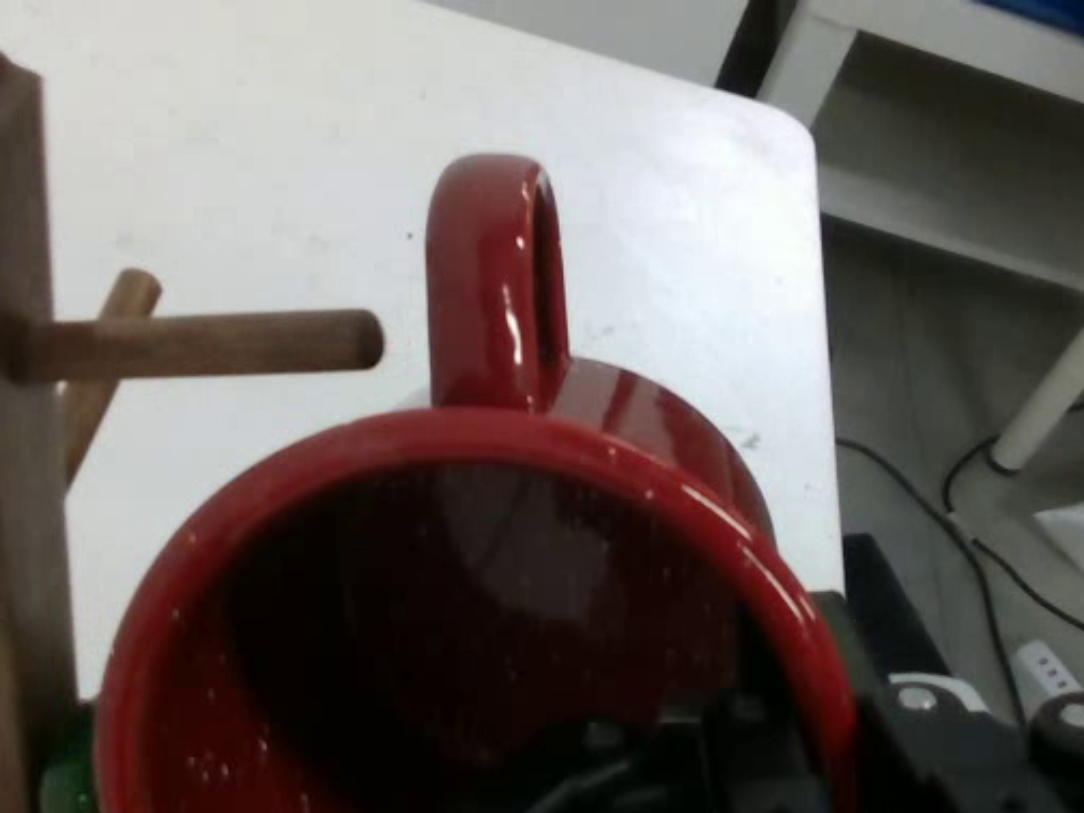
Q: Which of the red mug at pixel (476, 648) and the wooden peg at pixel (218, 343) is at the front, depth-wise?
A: The wooden peg.
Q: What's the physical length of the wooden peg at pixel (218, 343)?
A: 5.5cm.
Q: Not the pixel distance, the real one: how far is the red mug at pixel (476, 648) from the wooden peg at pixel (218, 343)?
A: 6.8cm.
